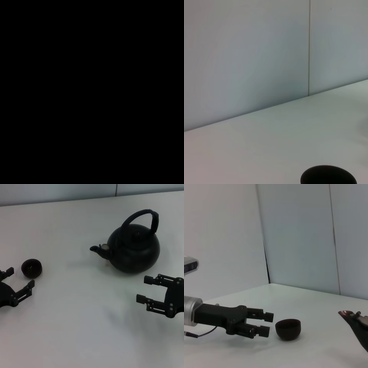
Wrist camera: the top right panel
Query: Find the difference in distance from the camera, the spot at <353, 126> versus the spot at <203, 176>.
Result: 12 cm
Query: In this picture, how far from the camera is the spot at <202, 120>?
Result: 44 cm
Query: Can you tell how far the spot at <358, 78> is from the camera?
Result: 74 cm
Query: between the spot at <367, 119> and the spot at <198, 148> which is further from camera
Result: The spot at <367, 119>
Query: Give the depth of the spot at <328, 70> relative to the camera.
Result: 63 cm
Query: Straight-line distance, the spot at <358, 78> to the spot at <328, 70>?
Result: 16 cm
